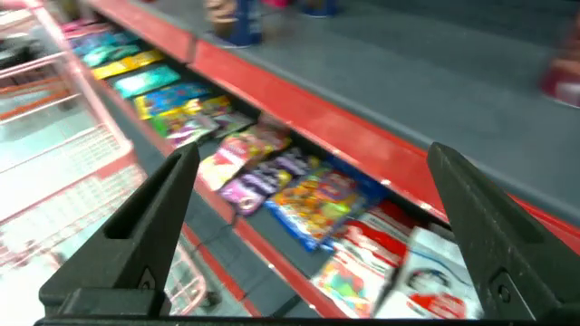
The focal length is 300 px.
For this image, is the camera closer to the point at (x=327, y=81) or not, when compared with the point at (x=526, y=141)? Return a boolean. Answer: false
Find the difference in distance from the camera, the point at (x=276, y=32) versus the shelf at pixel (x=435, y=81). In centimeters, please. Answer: Something like 9.3 cm.
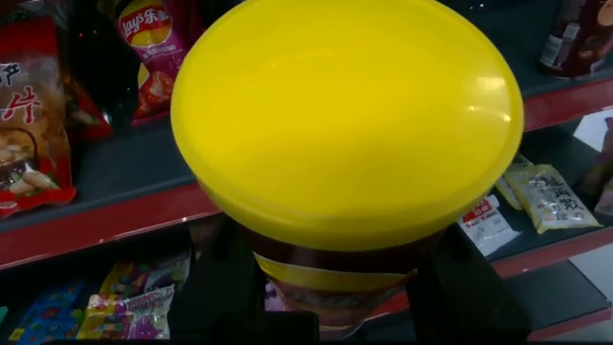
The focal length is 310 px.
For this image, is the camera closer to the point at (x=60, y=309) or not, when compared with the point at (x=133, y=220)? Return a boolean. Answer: false
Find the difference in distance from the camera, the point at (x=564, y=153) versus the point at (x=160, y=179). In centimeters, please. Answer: Something like 49.5 cm.
